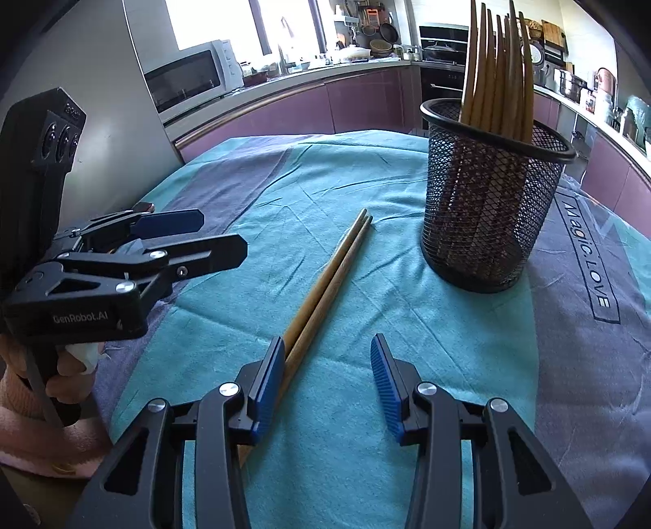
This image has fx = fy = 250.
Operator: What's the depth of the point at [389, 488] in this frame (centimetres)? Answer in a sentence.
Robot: From the viewpoint of this photo, the point at [389, 488] is 7.8 cm away.
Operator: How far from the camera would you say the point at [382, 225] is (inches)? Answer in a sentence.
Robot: Along the camera's viewing axis, the point at [382, 225] is 7.1 in out.
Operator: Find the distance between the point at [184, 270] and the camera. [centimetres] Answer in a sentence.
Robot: Relative to the camera, the point at [184, 270] sits at a depth of 9.0 cm.
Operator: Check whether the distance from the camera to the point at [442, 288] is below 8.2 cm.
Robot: No.
